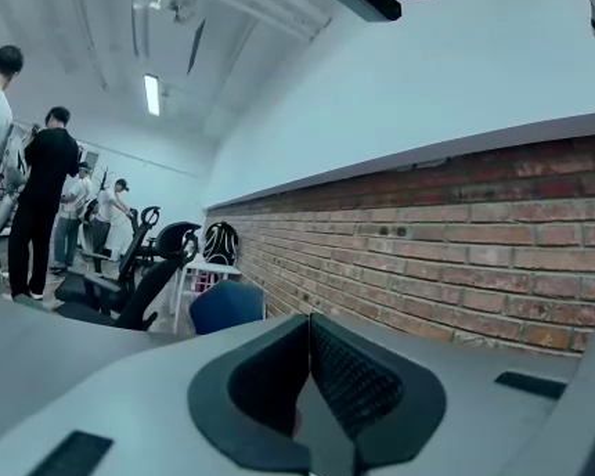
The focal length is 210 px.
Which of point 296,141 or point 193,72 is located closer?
point 296,141

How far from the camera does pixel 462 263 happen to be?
0.500 metres

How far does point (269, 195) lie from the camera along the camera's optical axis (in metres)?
1.725

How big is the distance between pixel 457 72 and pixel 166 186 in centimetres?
510.9

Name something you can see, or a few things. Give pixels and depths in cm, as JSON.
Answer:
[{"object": "brick wall", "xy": [449, 234], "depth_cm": 54.7}]

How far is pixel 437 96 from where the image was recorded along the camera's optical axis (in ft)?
1.545

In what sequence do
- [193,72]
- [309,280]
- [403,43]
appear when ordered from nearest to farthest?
[403,43]
[309,280]
[193,72]

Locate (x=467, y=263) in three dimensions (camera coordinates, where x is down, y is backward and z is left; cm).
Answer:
(8.4, -49.1, -47.2)

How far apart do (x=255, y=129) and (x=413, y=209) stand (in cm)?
196.7

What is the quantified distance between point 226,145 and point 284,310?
130.30 inches

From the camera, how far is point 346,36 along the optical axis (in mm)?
929

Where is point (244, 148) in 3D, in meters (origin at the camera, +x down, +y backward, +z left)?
(-1.038, -2.278, 0.635)

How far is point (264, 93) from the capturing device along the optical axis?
84.70 inches

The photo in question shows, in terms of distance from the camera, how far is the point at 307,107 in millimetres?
1153

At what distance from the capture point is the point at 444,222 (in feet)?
1.844

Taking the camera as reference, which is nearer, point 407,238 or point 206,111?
point 407,238

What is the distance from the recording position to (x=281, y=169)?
1.272 m

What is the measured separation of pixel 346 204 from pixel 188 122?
4696 millimetres
